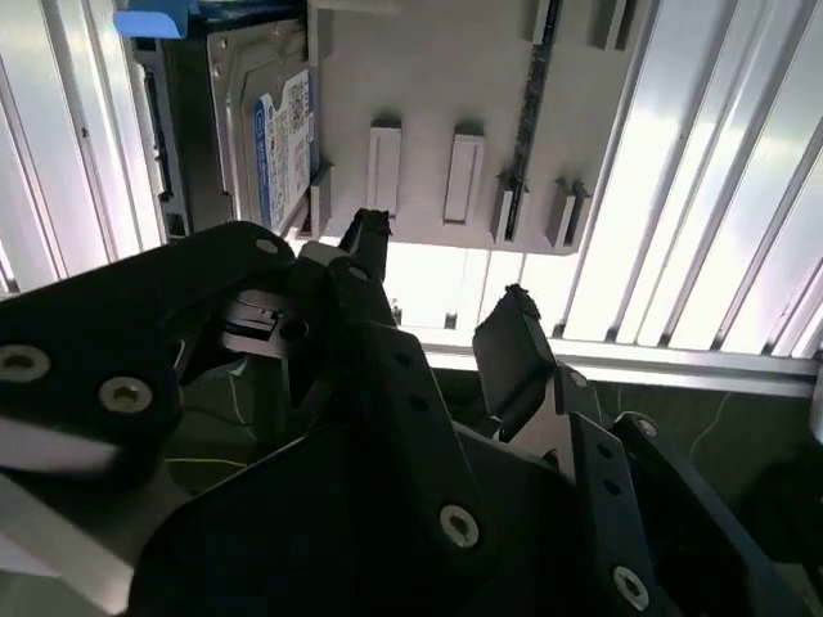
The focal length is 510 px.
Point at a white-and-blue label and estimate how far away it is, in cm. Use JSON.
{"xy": [284, 131], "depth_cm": 21.9}
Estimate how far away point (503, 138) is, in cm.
29.3
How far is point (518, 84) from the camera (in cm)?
27.7
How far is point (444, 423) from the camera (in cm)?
7.9
